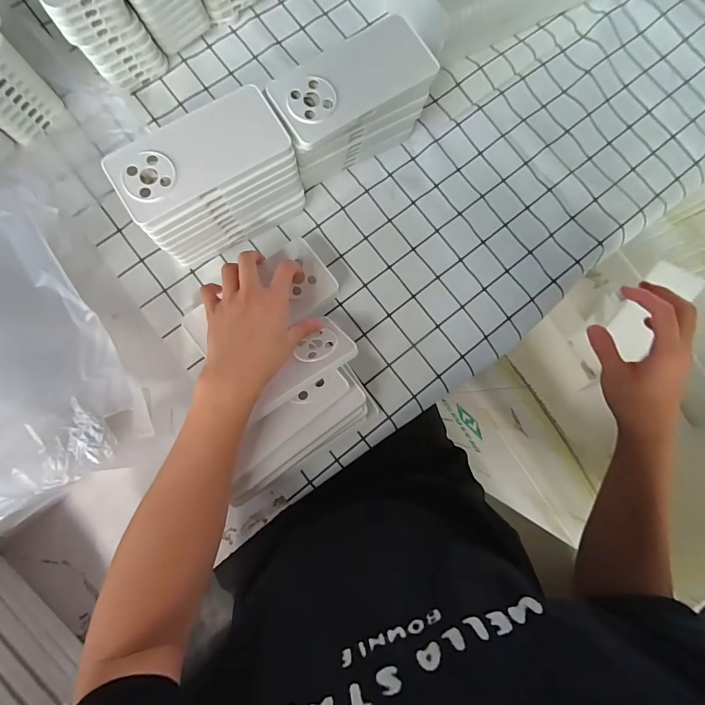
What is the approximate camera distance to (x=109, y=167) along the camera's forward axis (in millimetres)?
343

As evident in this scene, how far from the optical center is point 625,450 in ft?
1.187

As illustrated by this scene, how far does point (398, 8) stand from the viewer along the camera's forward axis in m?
0.473

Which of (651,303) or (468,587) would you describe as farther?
(651,303)

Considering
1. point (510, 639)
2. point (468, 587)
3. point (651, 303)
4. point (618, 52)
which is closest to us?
point (510, 639)

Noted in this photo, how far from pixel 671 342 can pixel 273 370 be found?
1.197ft

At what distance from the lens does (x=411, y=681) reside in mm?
217

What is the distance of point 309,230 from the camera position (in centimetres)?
45.4

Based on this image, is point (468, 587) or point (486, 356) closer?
point (468, 587)

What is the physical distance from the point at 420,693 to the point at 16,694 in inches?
14.20

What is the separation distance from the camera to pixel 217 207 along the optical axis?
370 mm

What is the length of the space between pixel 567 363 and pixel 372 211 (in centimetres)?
43.6

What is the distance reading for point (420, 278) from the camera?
17.99 inches

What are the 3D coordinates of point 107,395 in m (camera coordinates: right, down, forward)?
(-0.210, 0.037, 0.316)

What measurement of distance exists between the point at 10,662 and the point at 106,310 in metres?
0.341

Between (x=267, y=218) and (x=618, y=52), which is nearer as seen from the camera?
(x=267, y=218)

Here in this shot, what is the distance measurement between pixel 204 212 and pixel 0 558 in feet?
1.379

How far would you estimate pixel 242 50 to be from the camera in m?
0.476

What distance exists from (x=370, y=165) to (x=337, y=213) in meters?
0.078

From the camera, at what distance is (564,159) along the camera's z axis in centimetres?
48.2

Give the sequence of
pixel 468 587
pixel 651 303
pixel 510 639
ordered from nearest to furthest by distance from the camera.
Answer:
1. pixel 510 639
2. pixel 468 587
3. pixel 651 303

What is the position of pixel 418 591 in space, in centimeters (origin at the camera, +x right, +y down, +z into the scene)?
(5.0, 18.3, 28.3)

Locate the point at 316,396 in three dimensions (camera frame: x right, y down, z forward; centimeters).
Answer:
(-3.7, 4.5, 37.8)
